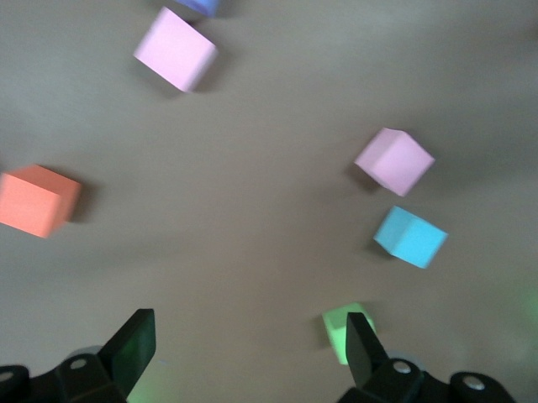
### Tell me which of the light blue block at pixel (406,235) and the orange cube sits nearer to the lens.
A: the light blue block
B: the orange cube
B

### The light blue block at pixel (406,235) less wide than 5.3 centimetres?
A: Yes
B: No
B

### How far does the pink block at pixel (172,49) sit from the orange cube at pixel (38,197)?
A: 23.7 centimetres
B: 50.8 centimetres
A

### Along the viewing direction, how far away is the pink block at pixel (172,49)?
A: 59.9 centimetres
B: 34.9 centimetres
B

